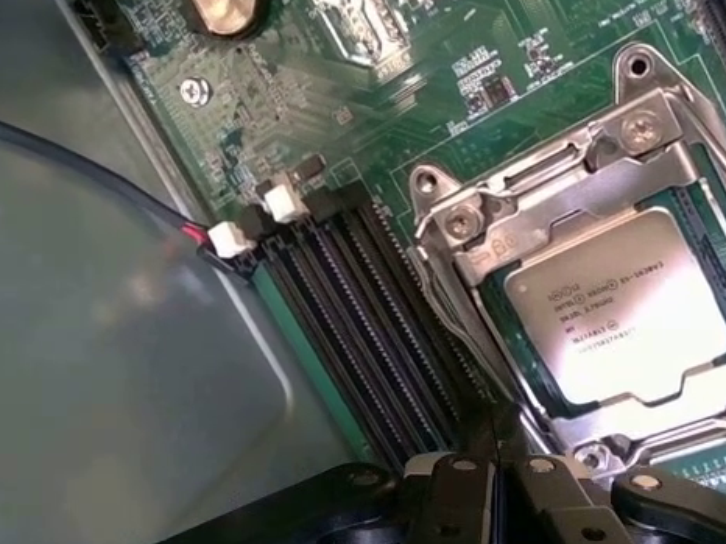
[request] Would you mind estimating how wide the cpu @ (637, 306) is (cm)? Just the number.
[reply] 4.3
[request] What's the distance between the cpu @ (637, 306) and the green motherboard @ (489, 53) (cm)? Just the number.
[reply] 6.9
